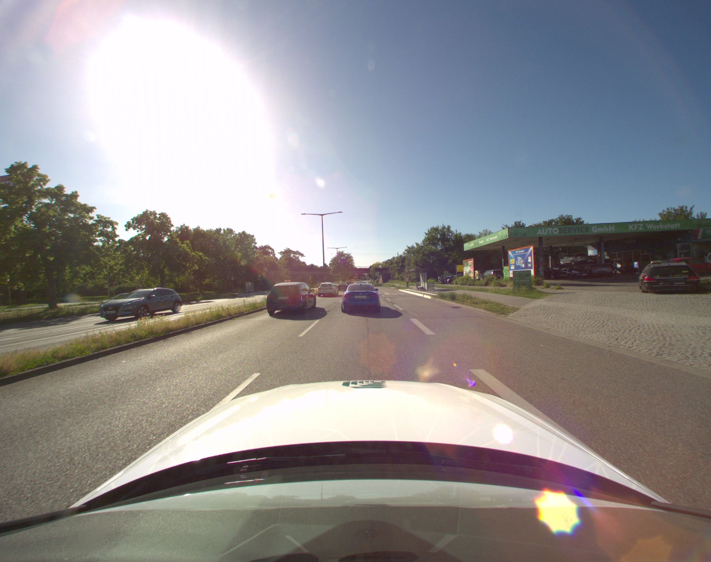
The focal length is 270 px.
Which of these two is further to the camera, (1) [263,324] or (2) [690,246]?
(2) [690,246]

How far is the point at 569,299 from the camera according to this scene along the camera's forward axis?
44.5 feet

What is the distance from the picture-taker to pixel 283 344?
6619 millimetres

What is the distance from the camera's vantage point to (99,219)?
2418 cm

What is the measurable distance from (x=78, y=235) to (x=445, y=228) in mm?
60388

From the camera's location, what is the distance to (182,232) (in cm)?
5169

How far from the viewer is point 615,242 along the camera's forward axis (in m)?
35.6

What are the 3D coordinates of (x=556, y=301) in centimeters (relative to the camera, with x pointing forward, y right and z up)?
(1338, 988, -107)

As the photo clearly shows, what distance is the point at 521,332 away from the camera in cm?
770

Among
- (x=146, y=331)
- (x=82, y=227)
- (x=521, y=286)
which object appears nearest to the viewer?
(x=146, y=331)

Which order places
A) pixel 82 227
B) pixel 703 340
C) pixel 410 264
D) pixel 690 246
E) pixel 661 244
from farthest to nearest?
pixel 410 264, pixel 661 244, pixel 690 246, pixel 82 227, pixel 703 340

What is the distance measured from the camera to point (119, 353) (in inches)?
235

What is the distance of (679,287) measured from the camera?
12.0 meters

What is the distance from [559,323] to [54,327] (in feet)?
69.2

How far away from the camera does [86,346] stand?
580 centimetres

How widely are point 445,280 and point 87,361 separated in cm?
4947

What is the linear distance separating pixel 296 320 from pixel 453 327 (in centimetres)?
593

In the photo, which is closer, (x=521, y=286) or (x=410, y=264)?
(x=521, y=286)

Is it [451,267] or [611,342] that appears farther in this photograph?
[451,267]

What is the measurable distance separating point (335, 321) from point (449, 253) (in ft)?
186

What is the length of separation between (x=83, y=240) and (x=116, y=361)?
3060 cm

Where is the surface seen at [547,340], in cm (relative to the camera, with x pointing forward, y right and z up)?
(663, 465, -149)

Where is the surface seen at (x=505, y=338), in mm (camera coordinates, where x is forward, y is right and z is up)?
(6868, 3737, -1511)
